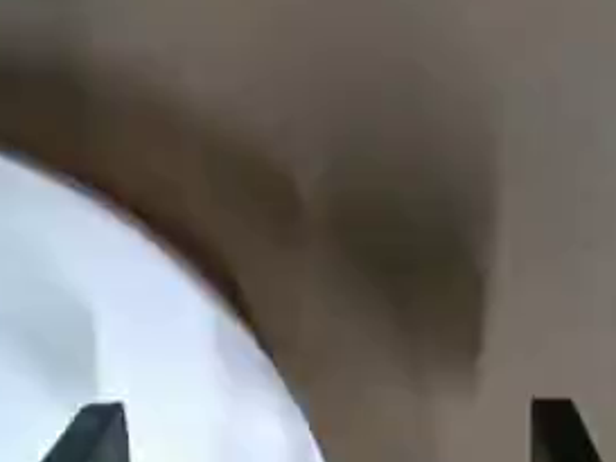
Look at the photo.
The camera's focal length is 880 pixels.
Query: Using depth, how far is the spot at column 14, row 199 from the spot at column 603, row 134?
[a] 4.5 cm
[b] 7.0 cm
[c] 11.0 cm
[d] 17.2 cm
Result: c
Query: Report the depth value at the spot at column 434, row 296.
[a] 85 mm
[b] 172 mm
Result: b
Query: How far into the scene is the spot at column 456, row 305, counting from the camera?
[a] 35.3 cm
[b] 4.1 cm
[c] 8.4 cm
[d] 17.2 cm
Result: d
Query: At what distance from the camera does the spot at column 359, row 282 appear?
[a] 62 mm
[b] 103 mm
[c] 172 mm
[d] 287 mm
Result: c
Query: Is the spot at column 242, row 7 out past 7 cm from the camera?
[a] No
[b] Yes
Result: b
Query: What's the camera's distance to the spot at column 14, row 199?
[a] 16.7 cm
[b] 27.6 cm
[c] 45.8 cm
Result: a
